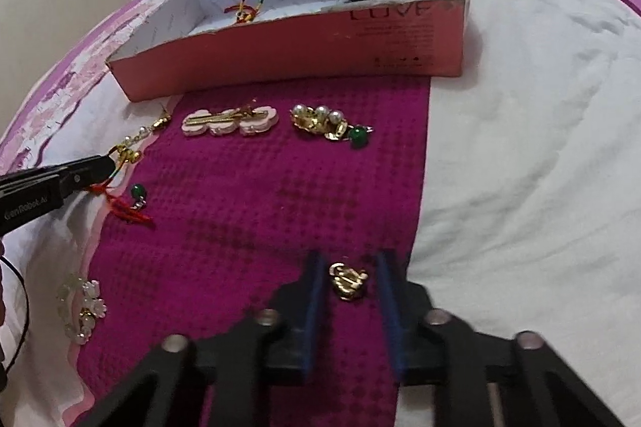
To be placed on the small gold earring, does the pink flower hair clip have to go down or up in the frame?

Down

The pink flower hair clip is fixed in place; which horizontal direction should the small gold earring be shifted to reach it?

Left

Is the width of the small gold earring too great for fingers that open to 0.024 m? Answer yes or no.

No

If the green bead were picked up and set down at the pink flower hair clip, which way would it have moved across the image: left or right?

Left

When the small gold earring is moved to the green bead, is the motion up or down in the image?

Up

